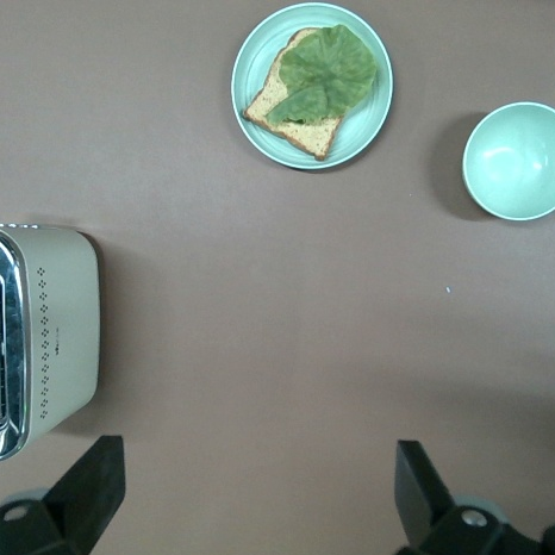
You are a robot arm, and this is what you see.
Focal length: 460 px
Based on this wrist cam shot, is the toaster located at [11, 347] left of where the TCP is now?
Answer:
Yes.
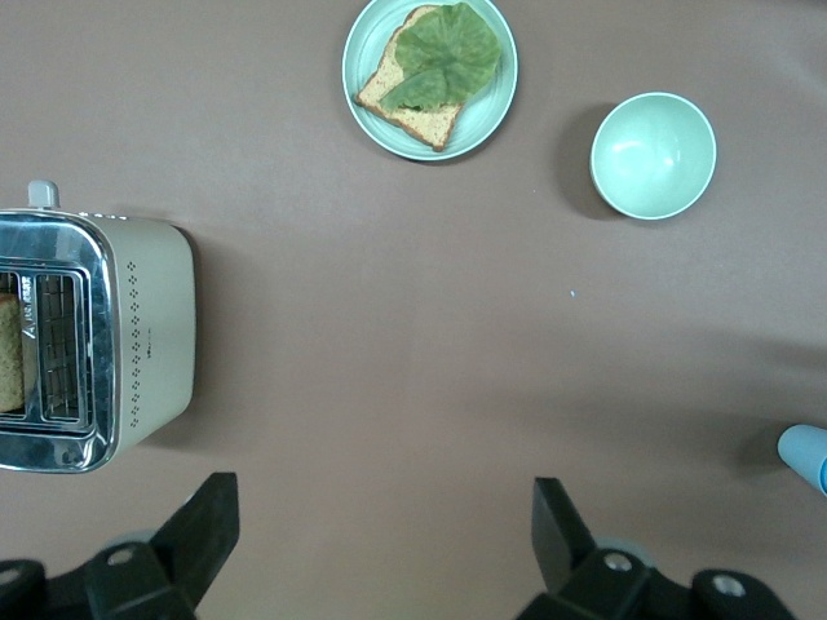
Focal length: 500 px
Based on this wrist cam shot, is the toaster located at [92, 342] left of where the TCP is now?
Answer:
Yes.
